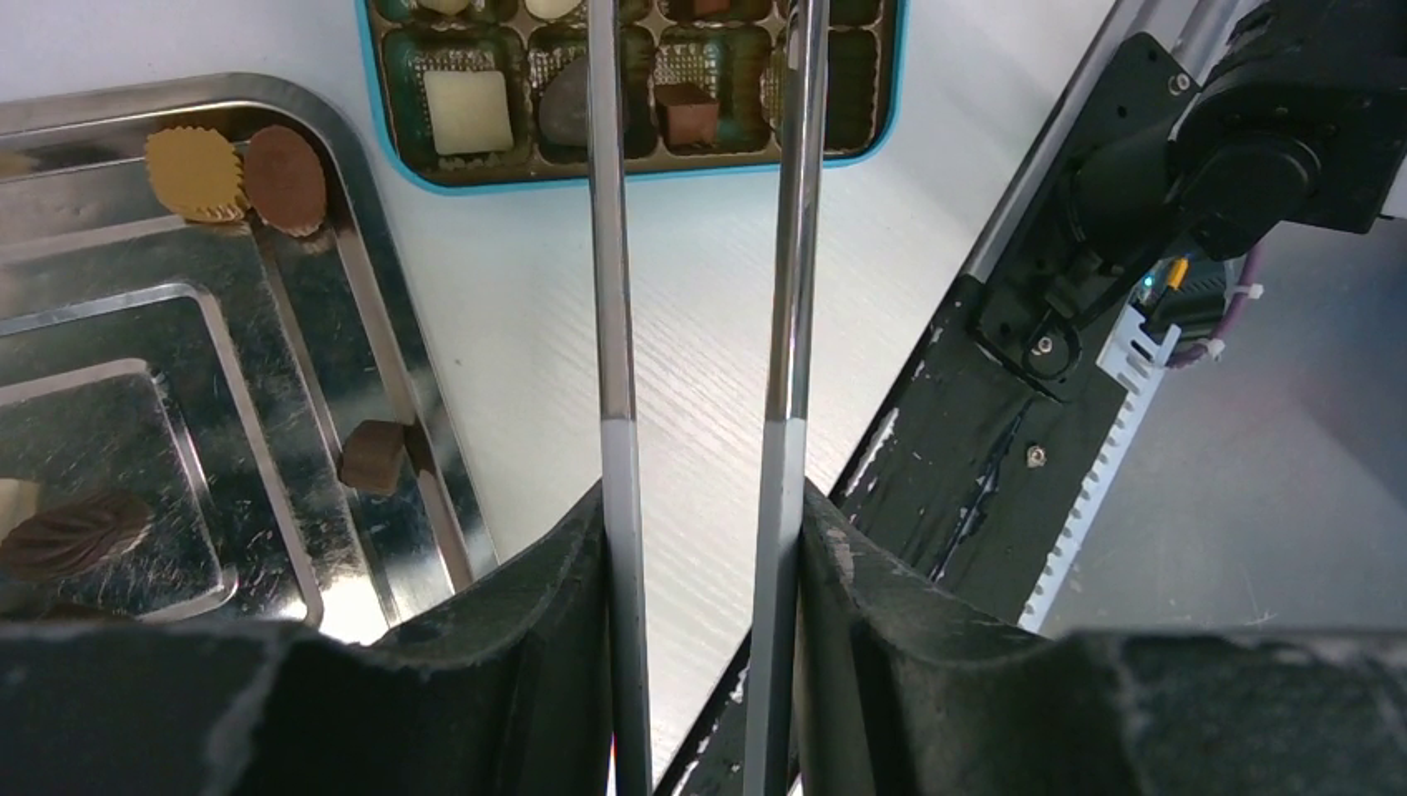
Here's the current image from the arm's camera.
Operator: With sorted(objs, key=lambda o: o.x), would the cream square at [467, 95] appear after or before a detection at the image's centre column?
Robot: before
Operator: Which side of the image has the cream square in it, right or left?
Robot: left
Operator: Seen through the front of a slide of this image, which side holds the steel tray at [208, 344], right or left?
Robot: left
